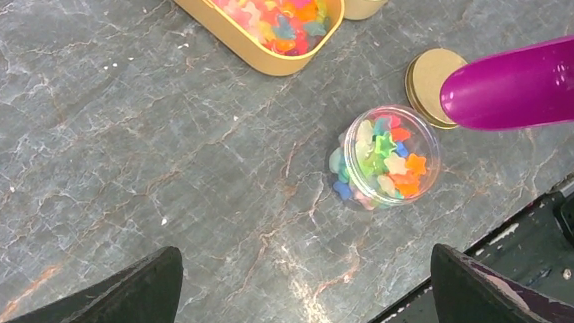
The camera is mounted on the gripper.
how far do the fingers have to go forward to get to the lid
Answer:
30.9 cm
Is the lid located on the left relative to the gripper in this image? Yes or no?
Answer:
no
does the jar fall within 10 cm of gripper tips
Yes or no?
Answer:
no
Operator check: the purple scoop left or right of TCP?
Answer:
right
